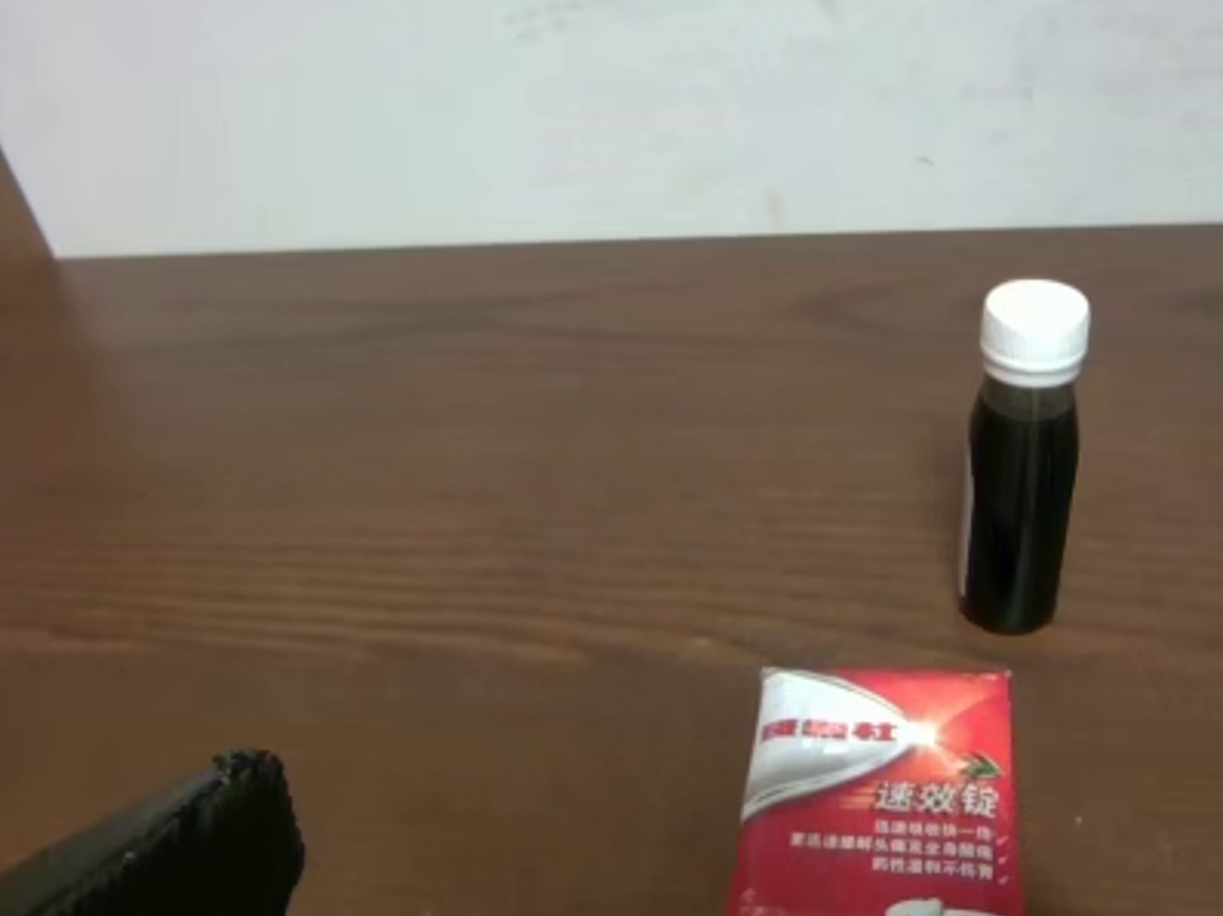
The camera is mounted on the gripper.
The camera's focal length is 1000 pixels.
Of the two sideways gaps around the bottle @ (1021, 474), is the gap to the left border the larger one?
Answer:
Yes
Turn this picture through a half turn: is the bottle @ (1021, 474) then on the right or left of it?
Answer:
Left
